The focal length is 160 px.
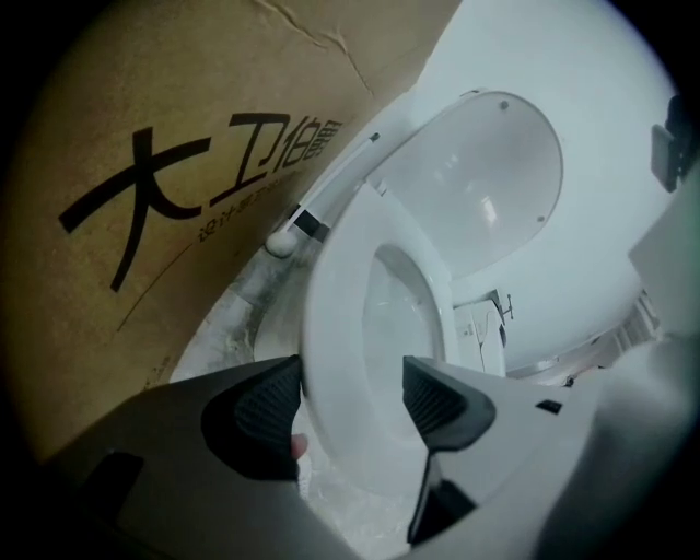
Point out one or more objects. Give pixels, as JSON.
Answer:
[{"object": "cardboard box", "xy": [164, 164]}]

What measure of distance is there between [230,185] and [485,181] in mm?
397

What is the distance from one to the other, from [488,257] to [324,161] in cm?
47.8

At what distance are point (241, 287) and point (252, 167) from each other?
1.387 feet

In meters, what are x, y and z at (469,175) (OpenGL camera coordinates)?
(0.221, 0.195, -0.241)

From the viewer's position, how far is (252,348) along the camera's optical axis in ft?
1.330

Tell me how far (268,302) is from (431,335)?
1.521 feet

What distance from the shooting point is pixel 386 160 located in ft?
0.820

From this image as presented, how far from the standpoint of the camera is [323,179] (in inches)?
20.64

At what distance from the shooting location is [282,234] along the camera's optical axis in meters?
0.522

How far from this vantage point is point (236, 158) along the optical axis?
0.087 m

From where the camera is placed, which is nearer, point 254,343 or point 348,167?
point 254,343

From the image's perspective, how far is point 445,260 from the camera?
1.227 ft

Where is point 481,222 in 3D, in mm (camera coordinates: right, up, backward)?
(283, 124, -295)

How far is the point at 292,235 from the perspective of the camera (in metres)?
0.548

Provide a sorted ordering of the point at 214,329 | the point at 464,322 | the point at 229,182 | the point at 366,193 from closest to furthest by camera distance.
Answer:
the point at 229,182 < the point at 366,193 < the point at 214,329 < the point at 464,322

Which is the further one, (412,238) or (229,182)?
(412,238)

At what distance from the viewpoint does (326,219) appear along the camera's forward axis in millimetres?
642
